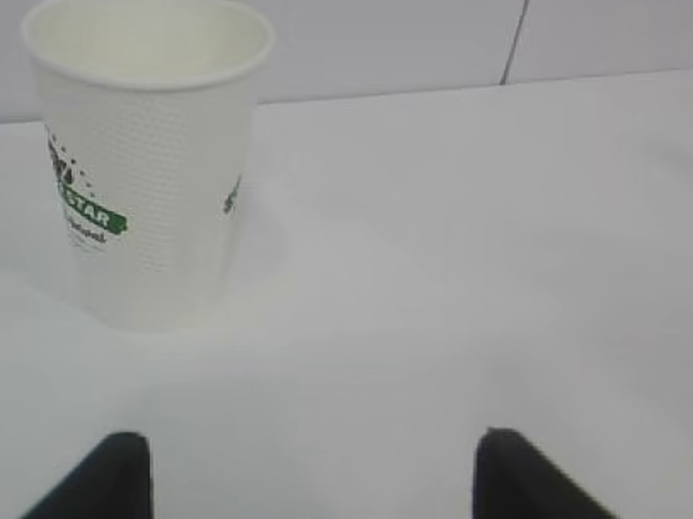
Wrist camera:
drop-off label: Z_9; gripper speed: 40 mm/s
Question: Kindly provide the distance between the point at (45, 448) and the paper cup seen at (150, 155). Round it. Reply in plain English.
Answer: Roughly 4 inches.

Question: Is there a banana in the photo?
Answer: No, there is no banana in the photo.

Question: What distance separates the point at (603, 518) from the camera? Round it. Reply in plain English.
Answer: It's 4 inches away.

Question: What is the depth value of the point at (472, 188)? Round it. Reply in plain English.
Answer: 19 inches, roughly.

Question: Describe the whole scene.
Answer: A white paper cup with green and dark printing stands on a plain white surface. Two dark gripper fingertips show at the bottom edge, and a pale wall or panel with a thin dark line is at the back.

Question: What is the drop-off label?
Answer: The drop-off label is Z_9.

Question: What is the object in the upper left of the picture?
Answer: It is a white paper cup with green and dark printing on it.

